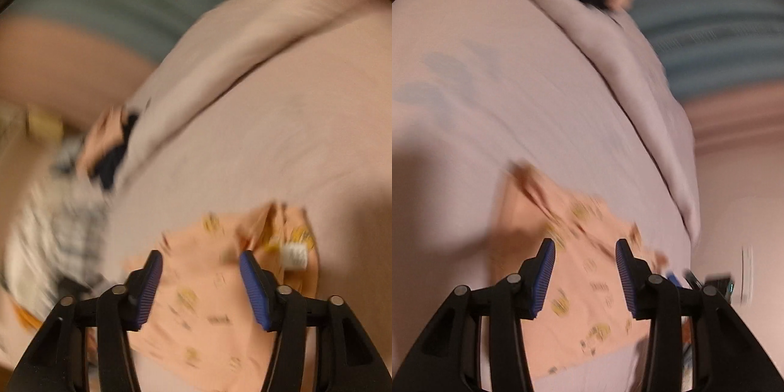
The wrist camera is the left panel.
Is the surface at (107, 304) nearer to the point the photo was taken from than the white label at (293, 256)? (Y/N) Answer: Y
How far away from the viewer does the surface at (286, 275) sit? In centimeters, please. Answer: 12 centimeters
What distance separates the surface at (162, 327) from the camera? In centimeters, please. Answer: 20 centimeters
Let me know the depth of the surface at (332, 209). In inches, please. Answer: 5 inches
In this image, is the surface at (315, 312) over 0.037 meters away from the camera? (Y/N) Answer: Y
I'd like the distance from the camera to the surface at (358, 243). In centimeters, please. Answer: 9 centimeters
